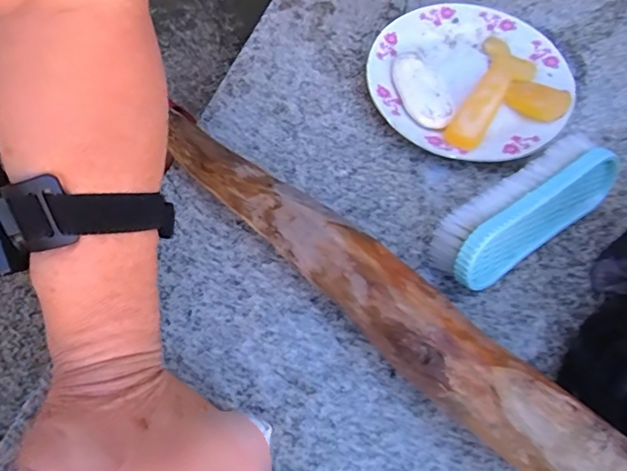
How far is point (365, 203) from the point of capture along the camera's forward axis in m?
0.38

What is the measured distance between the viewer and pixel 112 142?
0.784 feet

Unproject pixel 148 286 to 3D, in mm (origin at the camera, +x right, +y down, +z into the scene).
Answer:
(-93, 29, 270)

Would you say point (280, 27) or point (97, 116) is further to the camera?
point (280, 27)

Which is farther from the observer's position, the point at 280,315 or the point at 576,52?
the point at 576,52

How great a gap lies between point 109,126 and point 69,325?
0.10 meters

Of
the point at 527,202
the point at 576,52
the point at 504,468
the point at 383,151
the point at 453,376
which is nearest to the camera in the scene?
the point at 453,376

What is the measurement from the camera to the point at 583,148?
353 millimetres

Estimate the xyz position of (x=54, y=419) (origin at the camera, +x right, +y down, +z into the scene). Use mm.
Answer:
(-121, 86, 225)

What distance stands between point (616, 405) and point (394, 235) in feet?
0.57

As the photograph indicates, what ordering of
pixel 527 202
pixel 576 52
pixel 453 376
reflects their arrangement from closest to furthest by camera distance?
pixel 453 376
pixel 527 202
pixel 576 52

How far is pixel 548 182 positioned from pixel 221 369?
0.26 meters

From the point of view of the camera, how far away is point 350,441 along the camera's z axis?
30.0cm

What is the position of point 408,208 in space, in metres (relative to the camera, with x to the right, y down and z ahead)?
(0.075, -0.021, 0.375)

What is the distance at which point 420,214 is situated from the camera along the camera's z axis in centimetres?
37.3

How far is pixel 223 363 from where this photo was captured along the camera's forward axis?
12.59 inches

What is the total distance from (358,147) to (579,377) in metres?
0.23

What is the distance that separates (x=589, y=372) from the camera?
29.9 cm

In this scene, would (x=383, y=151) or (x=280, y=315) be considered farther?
(x=383, y=151)

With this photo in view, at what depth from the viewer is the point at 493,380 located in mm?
265

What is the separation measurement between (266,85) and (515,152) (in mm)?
219

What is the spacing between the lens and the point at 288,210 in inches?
12.75
